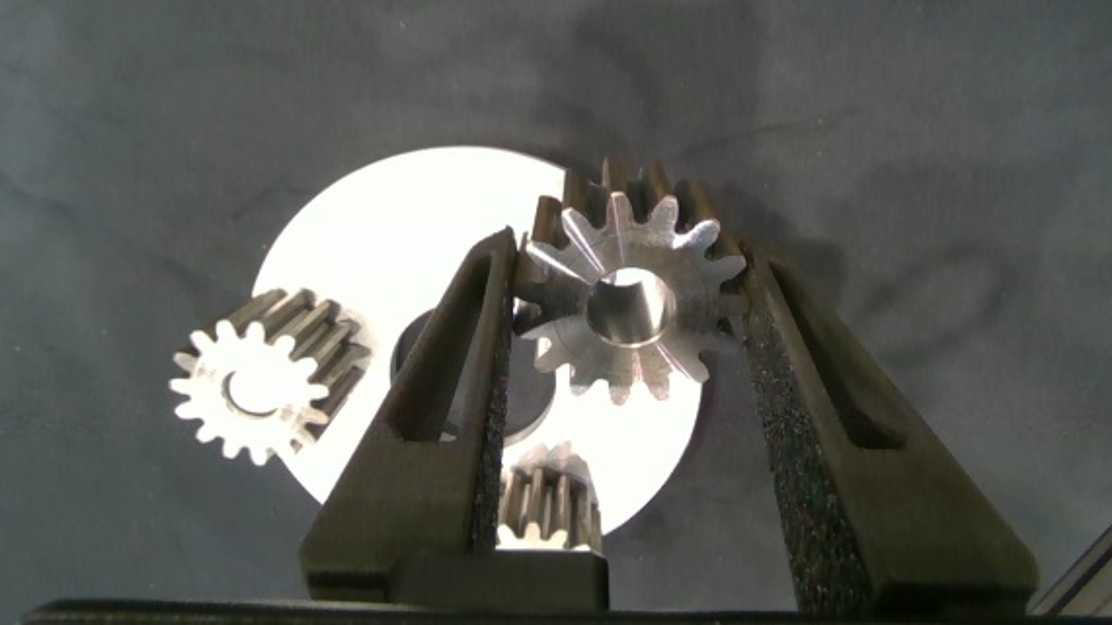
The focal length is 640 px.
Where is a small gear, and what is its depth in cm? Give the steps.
Location: (266, 383)
Edges: (232, 313), (306, 444)
Span in the image = sqrt((306 - 232)^2 + (444 - 313)^2) = 150 px
True span ≈ 3.9 cm
Depth = focal length * true span / span in the image = 640 * 3.9 / 150 = 16.6 cm
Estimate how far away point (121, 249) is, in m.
0.190
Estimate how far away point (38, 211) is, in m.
0.187
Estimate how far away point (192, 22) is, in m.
0.170
